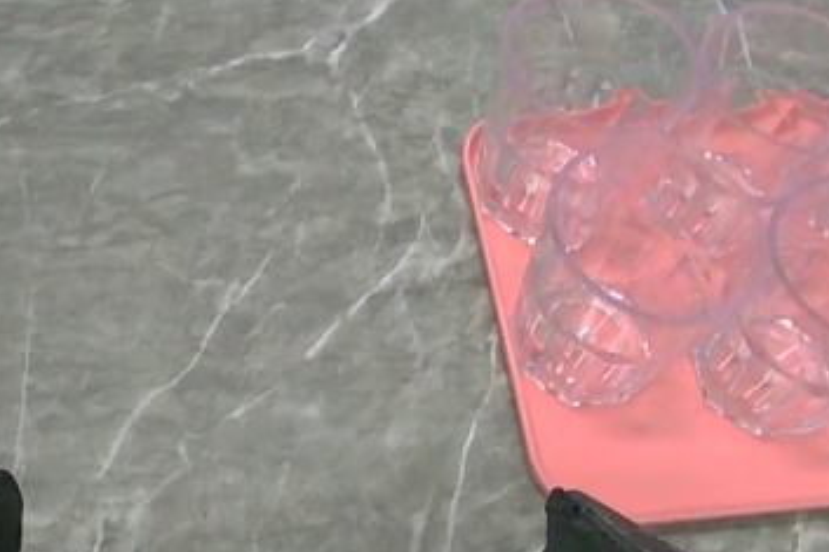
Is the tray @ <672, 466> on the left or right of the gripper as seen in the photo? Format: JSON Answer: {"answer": "right"}
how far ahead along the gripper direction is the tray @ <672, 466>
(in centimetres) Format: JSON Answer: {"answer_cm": 15.0}
